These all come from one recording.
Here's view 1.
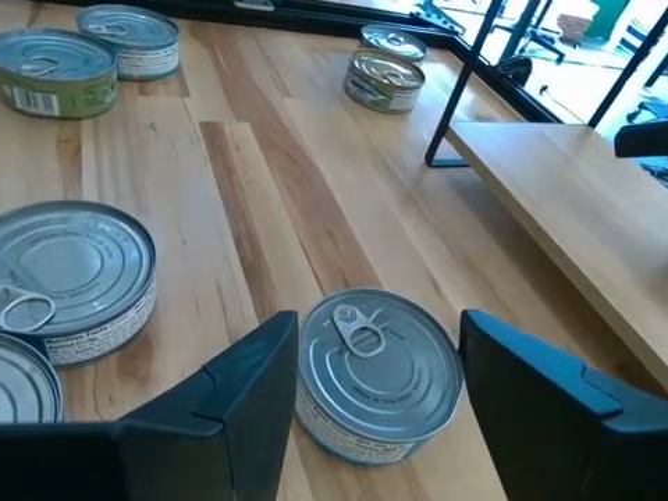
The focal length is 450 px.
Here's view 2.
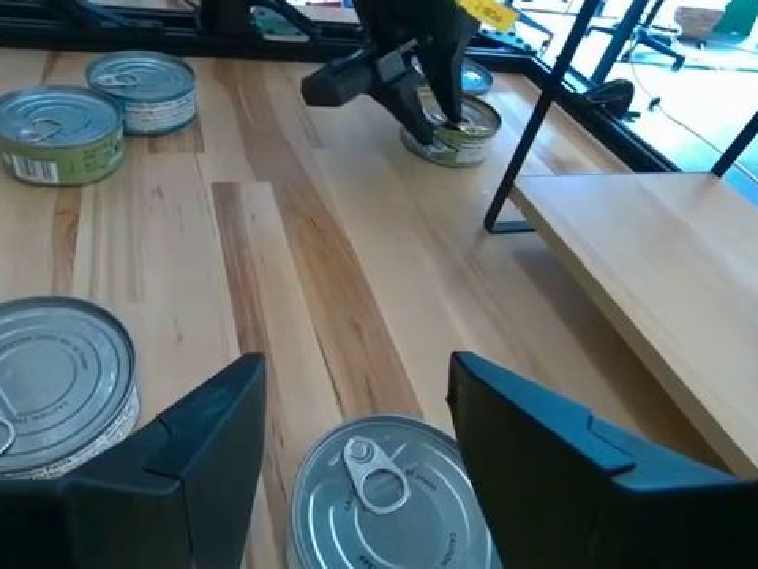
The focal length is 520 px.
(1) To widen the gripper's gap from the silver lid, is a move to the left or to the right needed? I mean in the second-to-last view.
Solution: right
